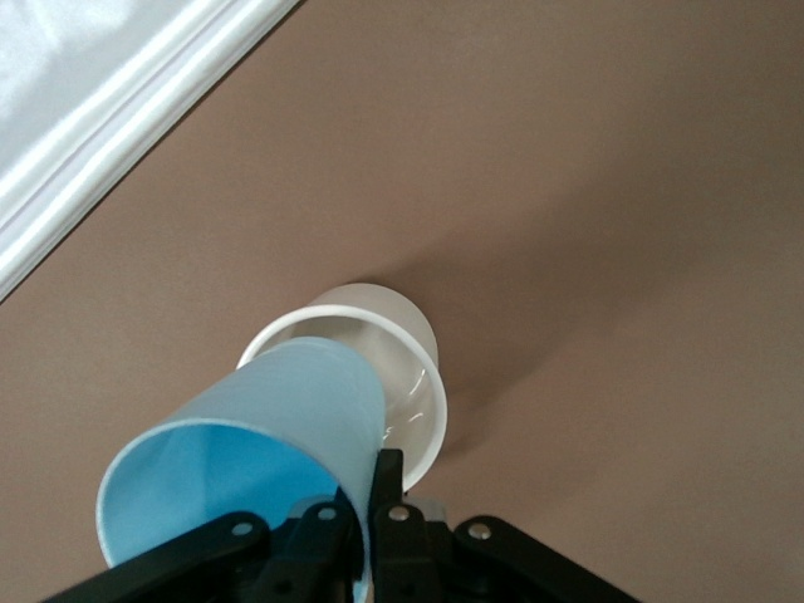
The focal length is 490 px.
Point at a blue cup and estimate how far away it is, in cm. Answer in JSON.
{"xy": [270, 427], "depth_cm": 11.6}
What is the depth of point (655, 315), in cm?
27.4
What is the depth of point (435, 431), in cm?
20.8
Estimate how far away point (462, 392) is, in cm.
29.1
